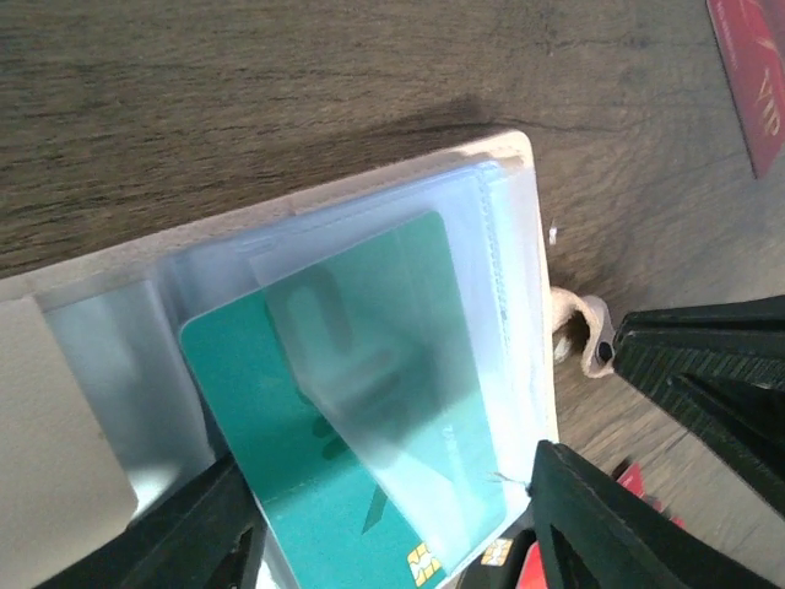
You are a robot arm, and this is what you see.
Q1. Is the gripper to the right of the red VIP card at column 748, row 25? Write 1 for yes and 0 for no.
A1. 0

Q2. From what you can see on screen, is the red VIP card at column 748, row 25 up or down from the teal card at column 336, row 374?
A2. Up.

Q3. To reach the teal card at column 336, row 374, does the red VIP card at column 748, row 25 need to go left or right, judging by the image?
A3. Left.

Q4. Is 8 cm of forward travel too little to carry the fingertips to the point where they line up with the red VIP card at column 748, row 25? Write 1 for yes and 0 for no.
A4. 1

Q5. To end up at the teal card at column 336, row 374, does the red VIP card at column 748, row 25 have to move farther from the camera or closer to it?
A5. Closer.

